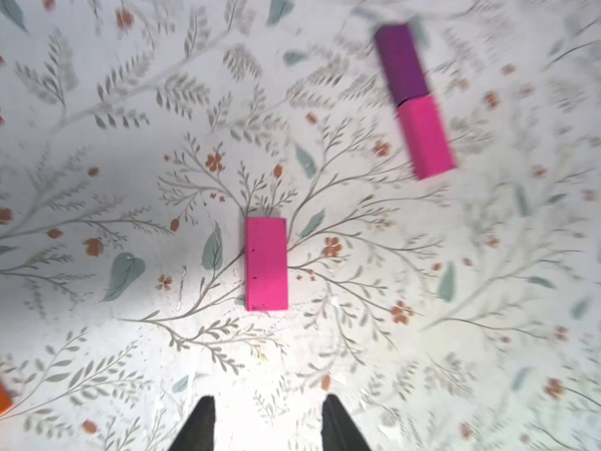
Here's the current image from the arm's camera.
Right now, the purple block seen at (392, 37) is 26.6 cm from the gripper tips.
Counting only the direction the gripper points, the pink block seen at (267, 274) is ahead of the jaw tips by 10.3 cm.
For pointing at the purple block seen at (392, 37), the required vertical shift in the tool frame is up.
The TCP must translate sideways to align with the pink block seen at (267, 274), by 0.1 cm to the right.
